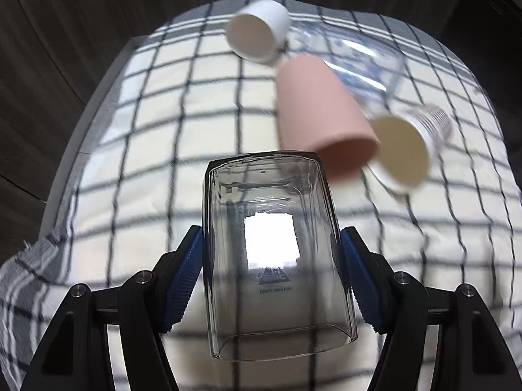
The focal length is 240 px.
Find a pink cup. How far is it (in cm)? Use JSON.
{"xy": [323, 114], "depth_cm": 16.3}
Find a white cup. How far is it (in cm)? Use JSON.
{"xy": [260, 27], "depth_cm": 23.1}
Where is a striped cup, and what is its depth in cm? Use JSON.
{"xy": [413, 145], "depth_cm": 16.7}
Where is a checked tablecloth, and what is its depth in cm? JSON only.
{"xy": [149, 153], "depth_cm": 21.5}
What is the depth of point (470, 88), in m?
0.298
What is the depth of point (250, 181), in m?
0.112
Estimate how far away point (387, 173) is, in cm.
21.1
